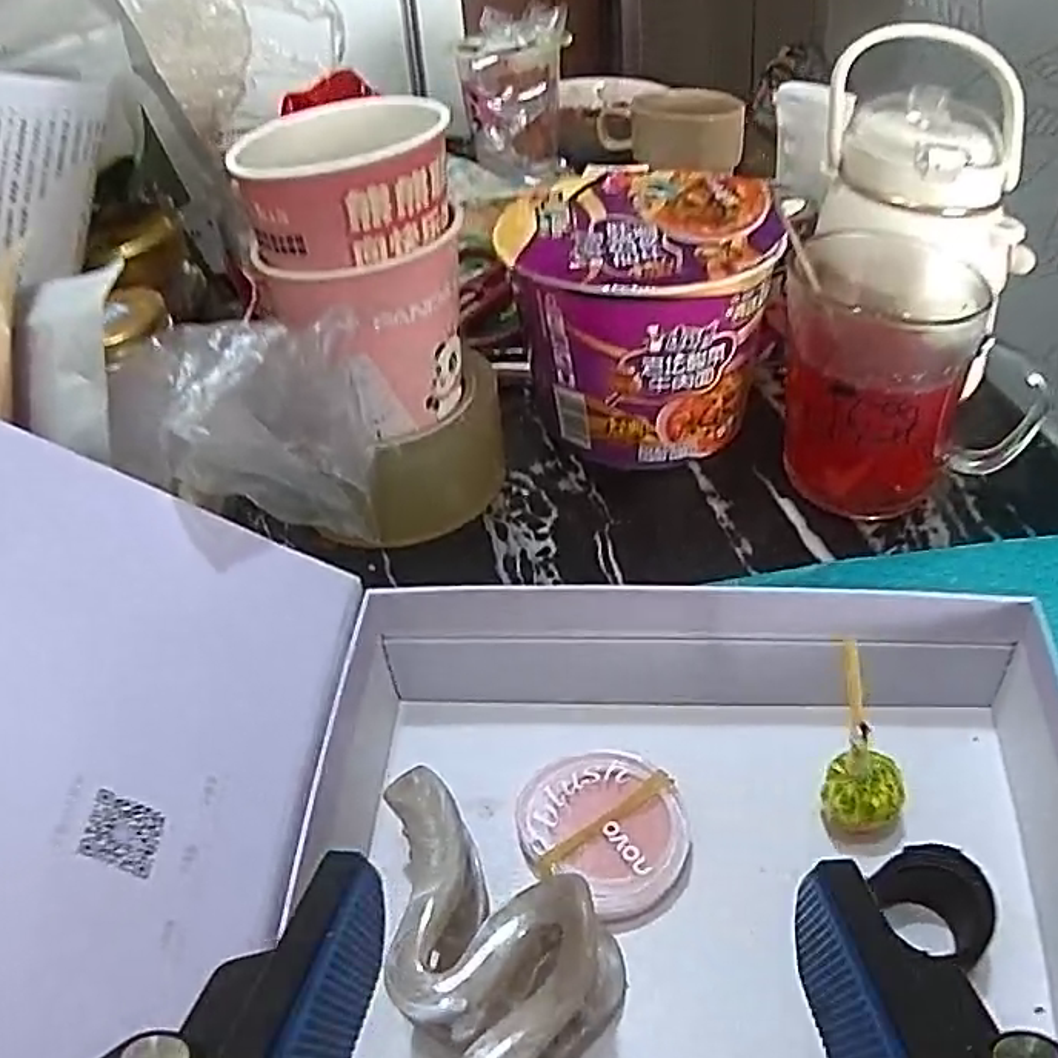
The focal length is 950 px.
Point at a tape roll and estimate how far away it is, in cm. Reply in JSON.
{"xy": [437, 472], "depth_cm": 40.0}
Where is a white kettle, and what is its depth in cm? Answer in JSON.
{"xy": [923, 157], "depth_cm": 35.6}
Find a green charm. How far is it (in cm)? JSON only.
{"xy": [860, 792], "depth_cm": 27.5}
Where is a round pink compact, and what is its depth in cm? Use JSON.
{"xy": [603, 835], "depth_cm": 28.3}
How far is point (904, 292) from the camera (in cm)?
35.4
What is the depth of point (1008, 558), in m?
0.365
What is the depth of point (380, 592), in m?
0.296
